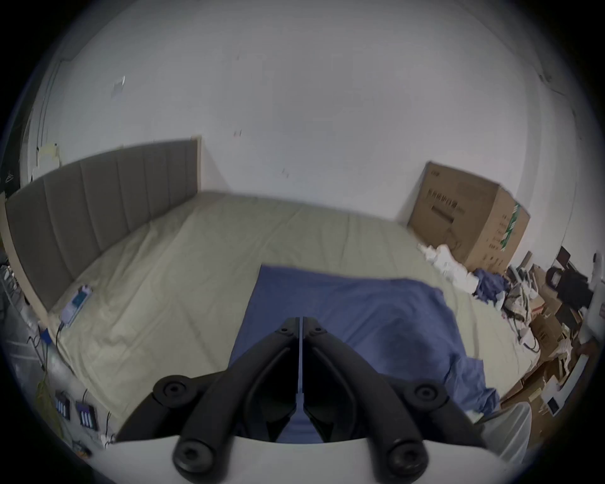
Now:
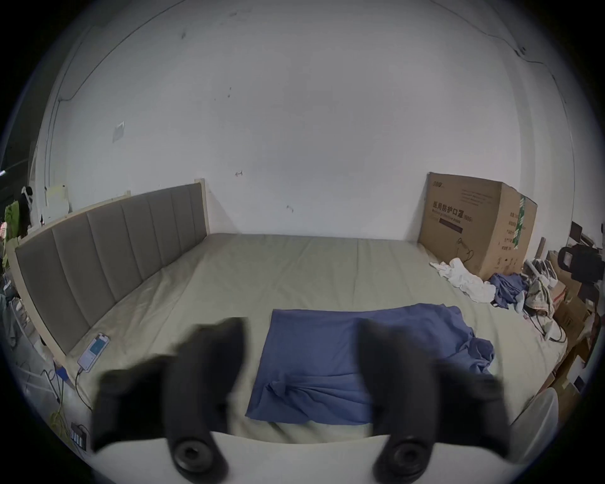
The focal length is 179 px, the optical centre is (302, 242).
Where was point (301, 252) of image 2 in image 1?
[292, 216]
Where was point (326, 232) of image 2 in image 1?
[319, 200]
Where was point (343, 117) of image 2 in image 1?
[352, 91]
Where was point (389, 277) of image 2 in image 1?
[377, 250]
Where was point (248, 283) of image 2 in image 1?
[237, 238]
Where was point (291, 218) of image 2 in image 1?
[285, 183]
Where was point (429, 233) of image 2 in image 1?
[420, 218]
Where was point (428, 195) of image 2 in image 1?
[424, 182]
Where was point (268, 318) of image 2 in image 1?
[256, 272]
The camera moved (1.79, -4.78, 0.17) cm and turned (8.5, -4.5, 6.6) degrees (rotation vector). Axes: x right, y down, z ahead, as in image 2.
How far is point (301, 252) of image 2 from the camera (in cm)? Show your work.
Match in image 1: (292, 216)
Lens distortion: small
With the camera's turn undone = (292, 216) rotated by (-8.5, 4.5, -6.6) degrees = (305, 243)
Disparity in y = 243 − 252 = -9 px, too small to triangulate
Depth by eye ≈ 89.0 cm
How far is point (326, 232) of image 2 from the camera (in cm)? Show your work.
Match in image 1: (319, 200)
Lens distortion: small
With the camera's turn undone = (319, 200) rotated by (-8.5, 4.5, -6.6) degrees = (329, 225)
Disparity in y = 225 − 232 = -7 px, too small to triangulate
Depth by eye ≈ 115.4 cm
